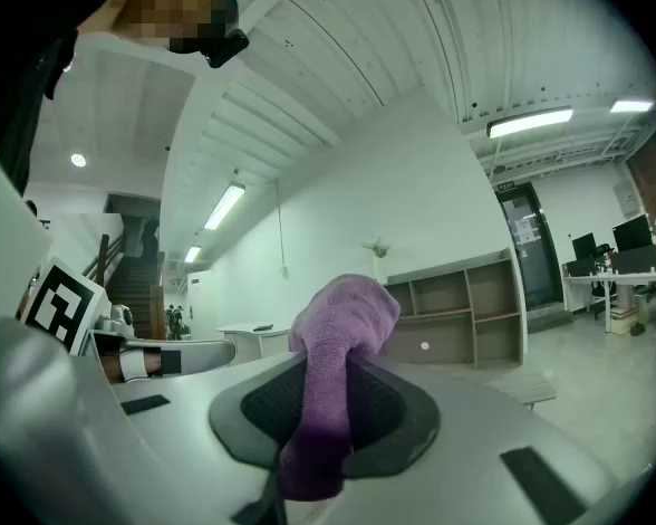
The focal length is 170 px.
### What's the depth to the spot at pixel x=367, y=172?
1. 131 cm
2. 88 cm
1. 131 cm

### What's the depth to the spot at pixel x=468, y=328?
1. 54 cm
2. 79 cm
2. 79 cm

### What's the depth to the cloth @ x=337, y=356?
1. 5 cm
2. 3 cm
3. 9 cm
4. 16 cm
3. 9 cm

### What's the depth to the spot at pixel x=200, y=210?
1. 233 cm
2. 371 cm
1. 233 cm

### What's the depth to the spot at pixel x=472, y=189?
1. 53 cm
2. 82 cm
2. 82 cm

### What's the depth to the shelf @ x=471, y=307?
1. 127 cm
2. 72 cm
2. 72 cm

